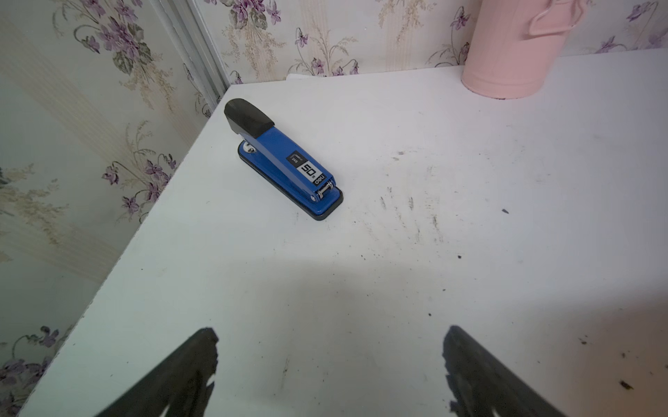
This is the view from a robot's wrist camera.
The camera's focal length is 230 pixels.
Query: ok so the pink pen cup at (x=513, y=53) and the blue stapler at (x=285, y=158), which one is further away from the camera in this shot
Answer in JSON.
Result: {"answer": "pink pen cup"}
Query: Measure the blue stapler at (x=285, y=158) to the pink pen cup at (x=513, y=53), straight line. Use centimetres. Answer in JSON.
Result: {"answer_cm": 25.9}
Query: Estimate the actual length of the blue stapler at (x=285, y=158). Use centimetres. Answer in JSON.
Result: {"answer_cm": 15.2}
